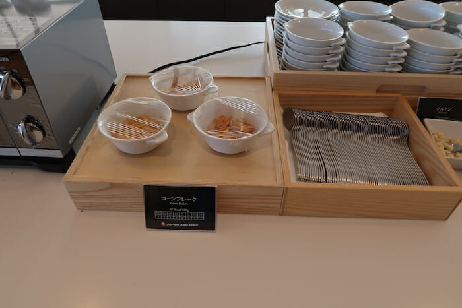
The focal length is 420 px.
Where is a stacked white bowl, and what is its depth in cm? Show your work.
Location: (374, 47)
Endpoints: (344, 50), (408, 44)
Size in pixels = √((408 − 344)² + (50 − 44)²) = 64 px
Physical size ≈ 12.5 cm
Distance = focal length × physical size / size in pixels = 420 × 12.5 / 64 = 82.0 cm
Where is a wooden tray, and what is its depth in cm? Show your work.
Location: (181, 159)
Endpoints: (70, 167), (278, 154)
Size in pixels = √((278 − 70)² + (167 − 154)²) = 208 px
Physical size ≈ 33.2 cm
Distance = focal length × physical size / size in pixels = 420 × 33.2 / 208 = 67.0 cm
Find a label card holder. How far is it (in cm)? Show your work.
Location: (180, 207)
Endpoints: (144, 205), (216, 210)
Size in pixels = √((216 − 144)² + (210 − 205)²) = 72 px
Physical size ≈ 11.0 cm
Distance = focal length × physical size / size in pixels = 420 × 11.0 / 72 = 64.2 cm
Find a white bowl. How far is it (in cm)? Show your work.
Location: (236, 113)
Endpoints: (187, 119), (273, 126)
Size in pixels = √((273 − 187)² + (126 − 119)²) = 86 px
Physical size ≈ 14.8 cm
Distance = focal length × physical size / size in pixels = 420 × 14.8 / 86 = 72.3 cm
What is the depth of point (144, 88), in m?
0.850
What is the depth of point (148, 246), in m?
0.634
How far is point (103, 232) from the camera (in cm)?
64.9
